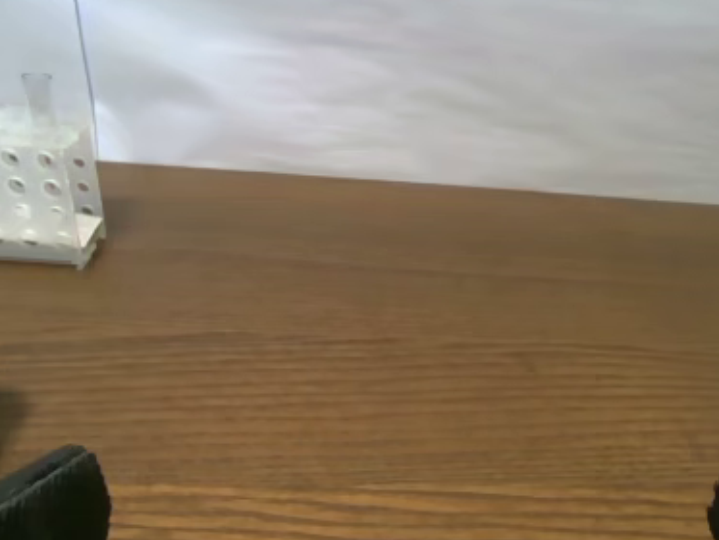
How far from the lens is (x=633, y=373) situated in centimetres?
40.2

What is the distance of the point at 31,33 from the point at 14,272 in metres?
0.23

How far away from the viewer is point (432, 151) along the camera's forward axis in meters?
0.62

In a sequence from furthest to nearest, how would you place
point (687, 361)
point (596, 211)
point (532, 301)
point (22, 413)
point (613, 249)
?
point (596, 211) → point (613, 249) → point (532, 301) → point (687, 361) → point (22, 413)

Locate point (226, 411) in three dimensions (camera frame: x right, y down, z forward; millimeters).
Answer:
(-72, 77, 347)

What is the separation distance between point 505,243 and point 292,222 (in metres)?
0.18

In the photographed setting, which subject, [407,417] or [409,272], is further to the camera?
[409,272]

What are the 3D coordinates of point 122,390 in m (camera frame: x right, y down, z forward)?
(-0.130, 0.067, 0.357)

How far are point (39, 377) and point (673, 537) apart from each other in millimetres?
345

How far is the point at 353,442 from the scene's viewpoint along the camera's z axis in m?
0.33

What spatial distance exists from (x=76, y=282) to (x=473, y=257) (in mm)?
296

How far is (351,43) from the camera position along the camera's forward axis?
1.866 ft

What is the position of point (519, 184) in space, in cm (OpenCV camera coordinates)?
(16.6, -8.8, 64.5)

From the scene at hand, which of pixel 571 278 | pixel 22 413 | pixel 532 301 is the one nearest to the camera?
pixel 22 413

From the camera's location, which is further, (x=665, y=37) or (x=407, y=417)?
(x=665, y=37)

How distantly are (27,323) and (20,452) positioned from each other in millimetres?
110

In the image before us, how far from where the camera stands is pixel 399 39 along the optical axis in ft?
1.86

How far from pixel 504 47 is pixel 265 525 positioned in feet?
1.52

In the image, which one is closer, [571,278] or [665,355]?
[665,355]

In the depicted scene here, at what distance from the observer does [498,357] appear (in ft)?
1.33

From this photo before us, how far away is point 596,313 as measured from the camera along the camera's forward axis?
18.14 inches

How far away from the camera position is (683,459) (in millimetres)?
336

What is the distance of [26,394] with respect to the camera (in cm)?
34.9
